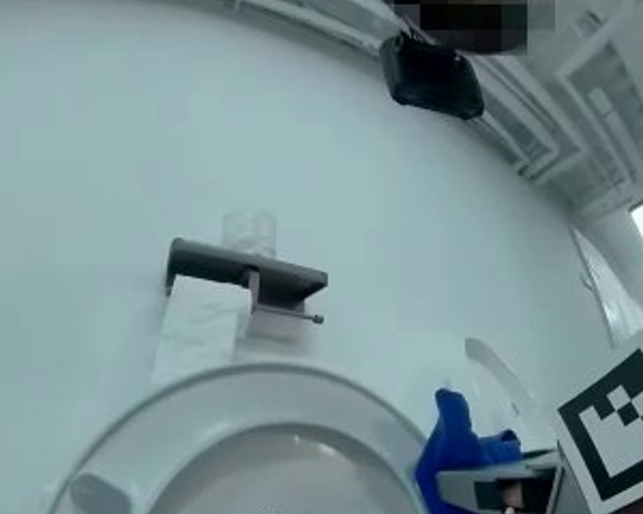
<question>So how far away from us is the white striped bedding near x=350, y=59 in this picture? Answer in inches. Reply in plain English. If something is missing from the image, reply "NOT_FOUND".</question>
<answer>NOT_FOUND</answer>
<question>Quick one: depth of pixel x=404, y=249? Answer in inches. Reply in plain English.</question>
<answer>From where the picture was taken, pixel x=404, y=249 is about 41.0 in away.</answer>
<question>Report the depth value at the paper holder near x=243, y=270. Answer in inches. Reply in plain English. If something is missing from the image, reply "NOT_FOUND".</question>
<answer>The paper holder near x=243, y=270 sits 22.9 in from the camera.</answer>
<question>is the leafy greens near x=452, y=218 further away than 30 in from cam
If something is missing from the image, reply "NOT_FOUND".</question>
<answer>NOT_FOUND</answer>
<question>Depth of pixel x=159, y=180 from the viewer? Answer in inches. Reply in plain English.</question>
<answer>The z-distance from the camera to pixel x=159, y=180 is 28.0 in.</answer>
